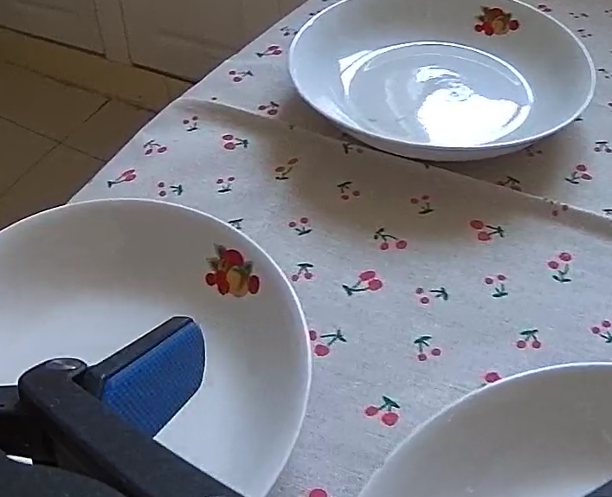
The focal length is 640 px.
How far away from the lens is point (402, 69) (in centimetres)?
39.6

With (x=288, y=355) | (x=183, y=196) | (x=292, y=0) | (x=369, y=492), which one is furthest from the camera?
(x=292, y=0)

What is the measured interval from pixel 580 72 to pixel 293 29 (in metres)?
0.206

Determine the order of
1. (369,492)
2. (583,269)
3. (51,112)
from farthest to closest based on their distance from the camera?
(51,112) > (583,269) > (369,492)

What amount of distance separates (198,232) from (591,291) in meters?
0.179

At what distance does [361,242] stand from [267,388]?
0.099m

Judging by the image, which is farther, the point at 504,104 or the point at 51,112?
the point at 51,112

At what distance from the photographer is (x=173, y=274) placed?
287 mm

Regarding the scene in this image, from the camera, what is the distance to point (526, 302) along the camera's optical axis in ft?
0.904

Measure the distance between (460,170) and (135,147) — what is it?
18.8cm

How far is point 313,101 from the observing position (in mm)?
337

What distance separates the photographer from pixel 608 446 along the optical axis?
0.210 metres

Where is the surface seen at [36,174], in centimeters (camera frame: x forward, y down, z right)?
(121.4, -13.4, -54.5)

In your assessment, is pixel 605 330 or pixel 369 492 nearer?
pixel 369 492

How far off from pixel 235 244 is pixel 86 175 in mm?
1023

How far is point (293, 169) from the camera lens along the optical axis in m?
0.345

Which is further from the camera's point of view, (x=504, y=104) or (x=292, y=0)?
(x=292, y=0)

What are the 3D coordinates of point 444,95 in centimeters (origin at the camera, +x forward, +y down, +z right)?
(37.5, -9.2, 8.3)

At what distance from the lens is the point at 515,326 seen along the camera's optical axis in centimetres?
26.7

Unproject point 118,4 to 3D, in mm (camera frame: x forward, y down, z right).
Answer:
(1164, -461, -382)

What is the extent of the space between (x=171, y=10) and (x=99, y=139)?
1.056 ft

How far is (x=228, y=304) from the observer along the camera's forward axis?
27.3cm

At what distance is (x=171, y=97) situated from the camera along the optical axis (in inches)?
49.30
